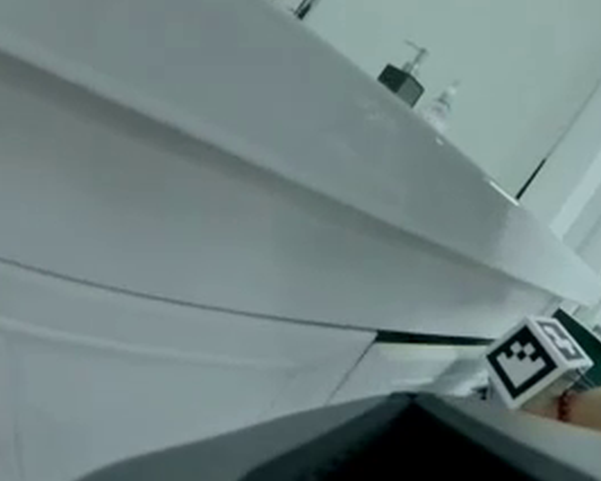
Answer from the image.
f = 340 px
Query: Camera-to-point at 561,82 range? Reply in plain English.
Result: 988 mm from the camera.
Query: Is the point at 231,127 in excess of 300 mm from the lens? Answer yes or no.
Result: No.
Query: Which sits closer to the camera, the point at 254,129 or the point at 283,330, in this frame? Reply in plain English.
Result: The point at 254,129 is in front.
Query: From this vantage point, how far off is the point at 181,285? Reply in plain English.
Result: 182 mm, roughly.
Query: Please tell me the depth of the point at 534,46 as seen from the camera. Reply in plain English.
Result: The point at 534,46 sits about 870 mm away.
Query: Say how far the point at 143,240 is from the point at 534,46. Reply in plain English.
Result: Looks like 1287 mm.
